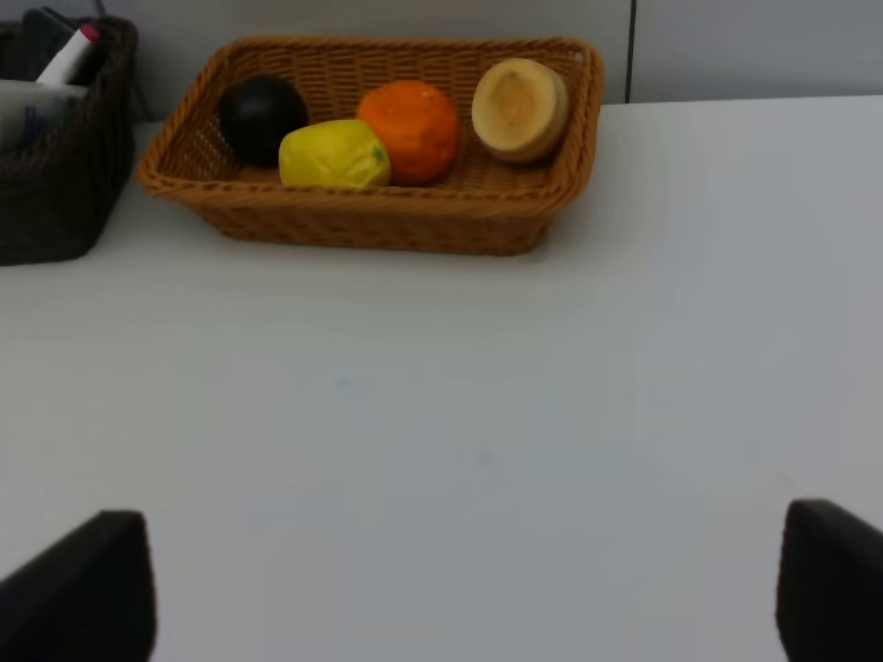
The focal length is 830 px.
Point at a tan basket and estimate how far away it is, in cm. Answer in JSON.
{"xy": [491, 207], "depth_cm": 49.6}
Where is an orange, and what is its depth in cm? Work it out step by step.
Position in the image: (411, 116)
Edge pixels: (390, 83), (439, 175)
Apparent size = sqrt((439 - 390)**2 + (175 - 83)**2) = 104 px
Physical size ~ 7.2 cm
Depth = focal length * physical size / apparent size = 830 * 7.2 / 104 = 57.5 cm
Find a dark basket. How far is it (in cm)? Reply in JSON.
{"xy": [62, 182], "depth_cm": 55.2}
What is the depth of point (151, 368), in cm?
52.1
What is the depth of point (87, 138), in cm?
56.3
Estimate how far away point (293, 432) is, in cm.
47.4
